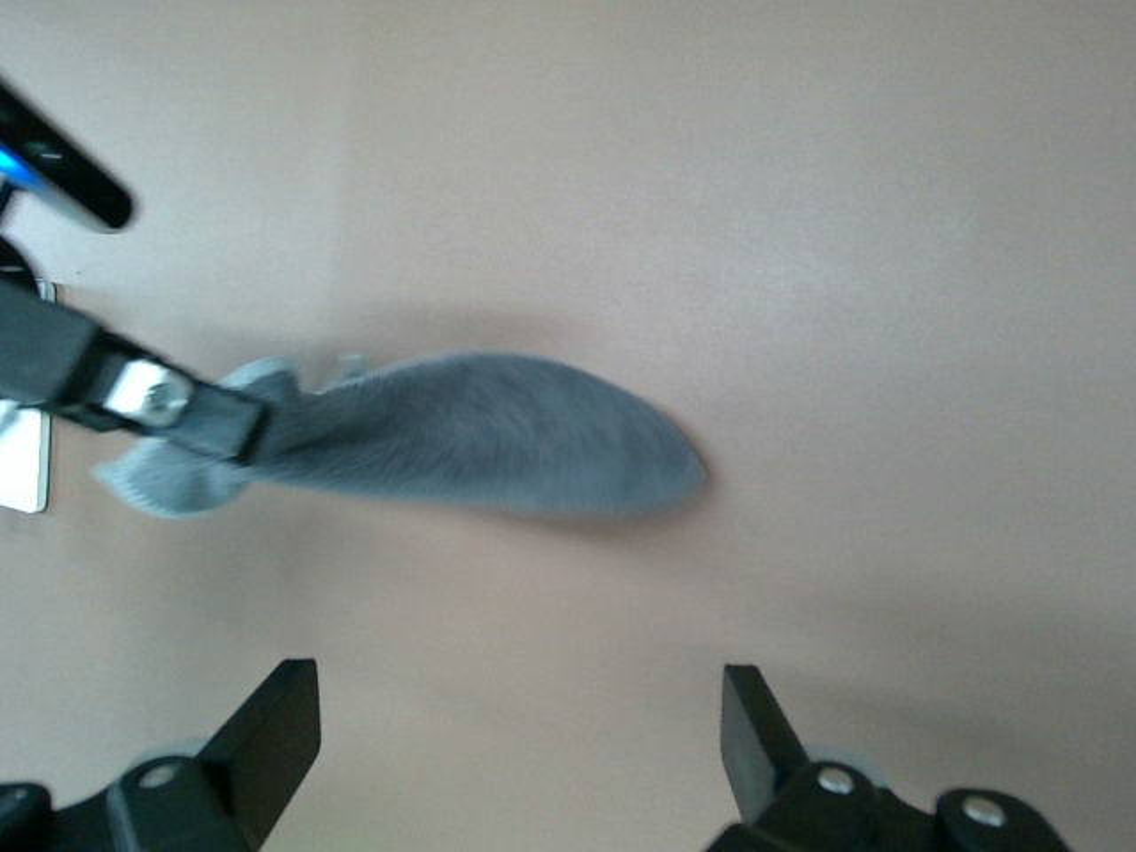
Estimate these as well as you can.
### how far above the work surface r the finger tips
approx. 11.7 in

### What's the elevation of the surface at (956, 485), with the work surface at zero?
approx. 0.0 in

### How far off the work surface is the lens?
approx. 17.4 in

